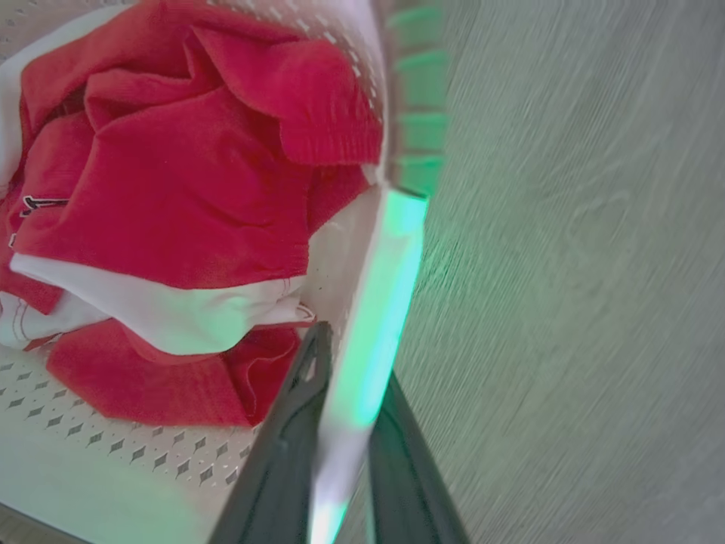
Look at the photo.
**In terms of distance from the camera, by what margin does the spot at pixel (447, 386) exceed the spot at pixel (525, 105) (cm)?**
3.9

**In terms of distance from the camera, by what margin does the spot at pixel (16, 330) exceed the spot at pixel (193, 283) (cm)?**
2.4

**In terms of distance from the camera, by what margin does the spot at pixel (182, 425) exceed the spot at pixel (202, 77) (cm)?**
5.4

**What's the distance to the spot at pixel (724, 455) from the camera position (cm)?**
23.6

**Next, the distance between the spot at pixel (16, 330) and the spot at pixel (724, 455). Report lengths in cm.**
42.2

